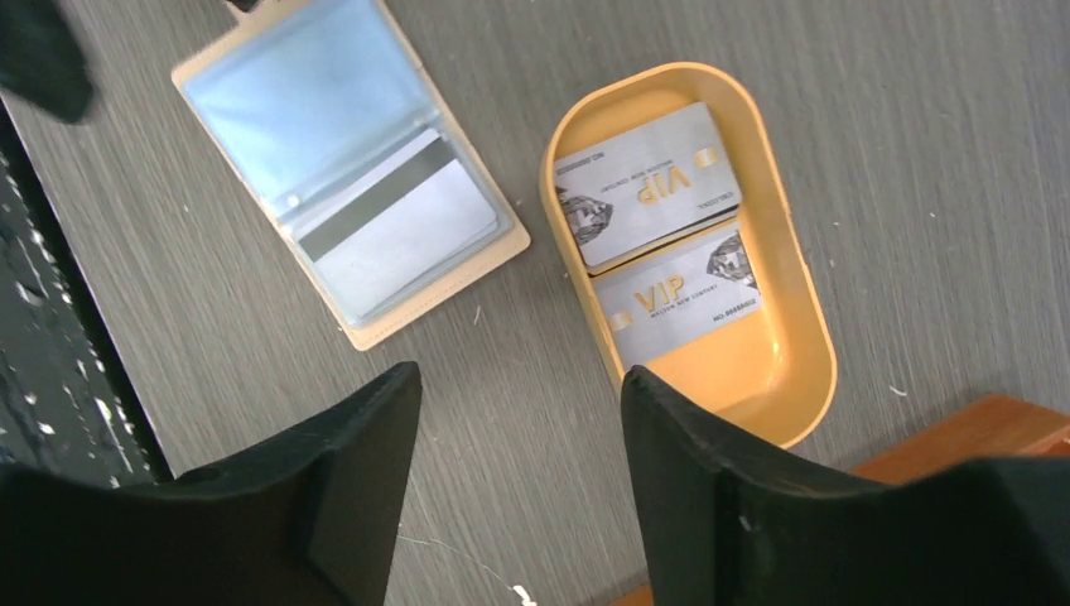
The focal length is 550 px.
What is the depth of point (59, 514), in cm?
3.9
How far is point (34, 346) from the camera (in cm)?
26.3
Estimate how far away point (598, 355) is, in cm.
29.4
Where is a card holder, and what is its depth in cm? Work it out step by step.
Location: (309, 94)
Edges: (265, 212), (439, 96)
Apparent size = sqrt((439 - 265)^2 + (212 - 96)^2) = 209 px
Physical size ≈ 10.2 cm
Distance from the camera = focal length * physical size / apparent size = 550 * 10.2 / 209 = 26.8 cm
